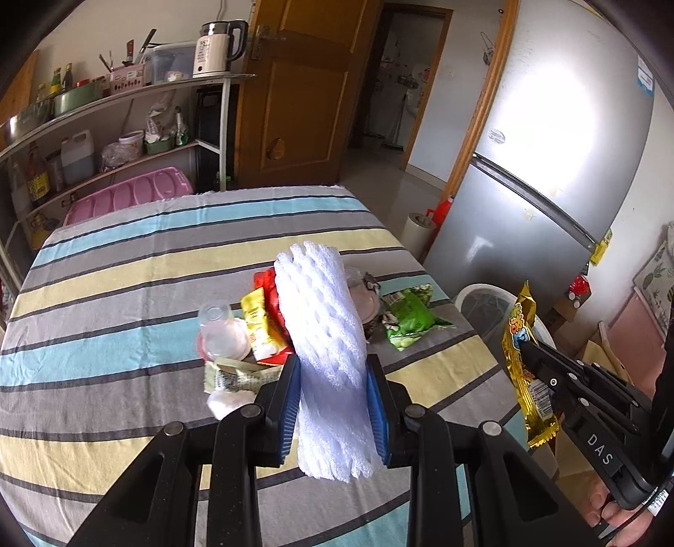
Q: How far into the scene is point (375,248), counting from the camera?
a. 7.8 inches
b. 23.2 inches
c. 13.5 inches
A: c
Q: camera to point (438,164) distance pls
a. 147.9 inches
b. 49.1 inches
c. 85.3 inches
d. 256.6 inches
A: c
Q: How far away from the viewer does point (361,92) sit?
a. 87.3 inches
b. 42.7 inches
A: a
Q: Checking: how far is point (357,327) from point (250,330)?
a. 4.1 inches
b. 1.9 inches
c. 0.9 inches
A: a
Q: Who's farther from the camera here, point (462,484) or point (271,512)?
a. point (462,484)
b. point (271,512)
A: a
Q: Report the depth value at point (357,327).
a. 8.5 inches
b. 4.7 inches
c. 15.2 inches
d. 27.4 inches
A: b
